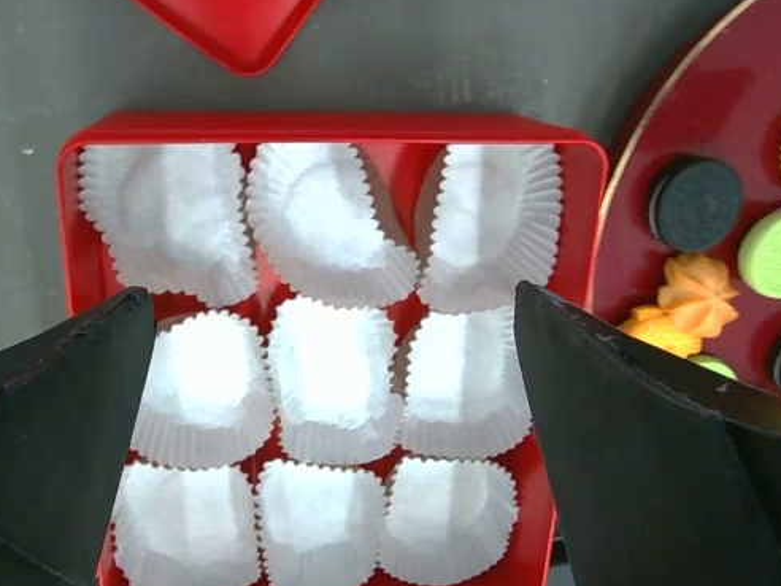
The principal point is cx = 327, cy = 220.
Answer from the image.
Could you estimate how far the black cookie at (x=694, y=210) is from the gripper's fingertips in each direction? Please give signed x, y, z in m, where the axes are x right, y down, z forward. -> (0.175, -0.024, 0.145)
